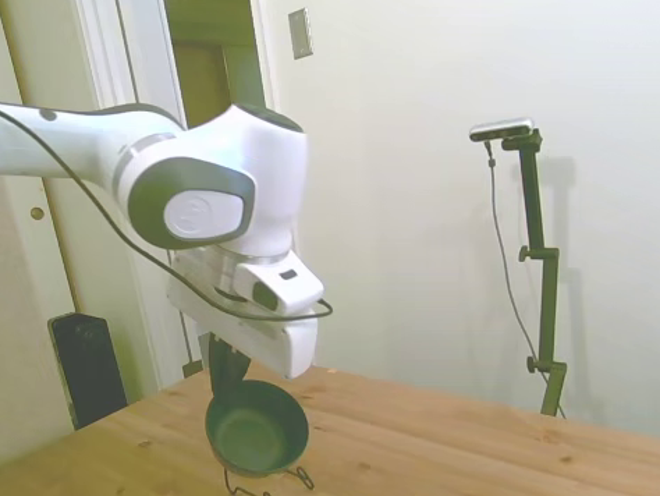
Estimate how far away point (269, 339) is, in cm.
57.6
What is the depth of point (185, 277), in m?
0.631
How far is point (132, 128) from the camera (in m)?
0.503
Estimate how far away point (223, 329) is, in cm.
61.6
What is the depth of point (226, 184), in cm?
46.7
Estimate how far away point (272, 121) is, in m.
0.486
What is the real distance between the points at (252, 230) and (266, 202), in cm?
3.1
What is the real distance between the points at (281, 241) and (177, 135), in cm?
13.9
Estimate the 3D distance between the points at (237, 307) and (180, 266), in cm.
9.1
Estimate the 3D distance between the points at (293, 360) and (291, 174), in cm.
18.5
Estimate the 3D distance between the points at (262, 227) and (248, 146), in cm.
7.9
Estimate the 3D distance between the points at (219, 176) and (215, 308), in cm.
19.2
